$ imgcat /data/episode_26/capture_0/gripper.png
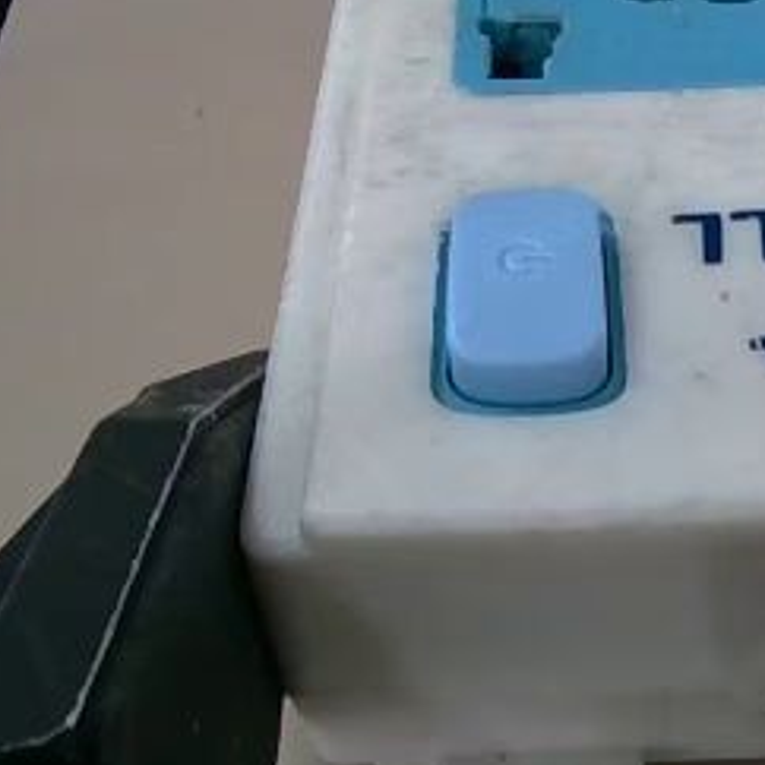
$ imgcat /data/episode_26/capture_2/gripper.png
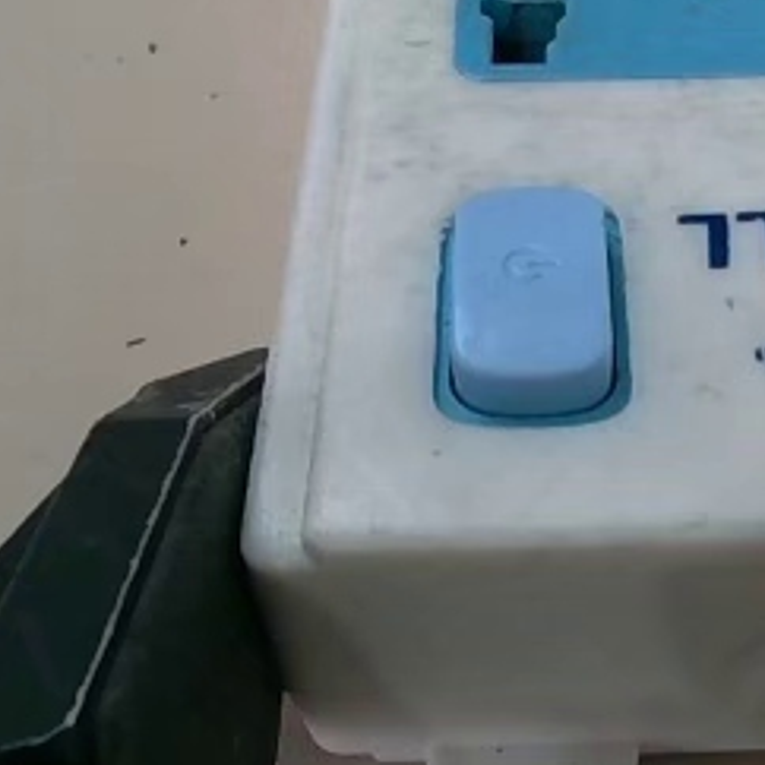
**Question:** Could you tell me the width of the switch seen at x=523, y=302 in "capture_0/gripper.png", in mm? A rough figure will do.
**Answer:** approx. 12 mm

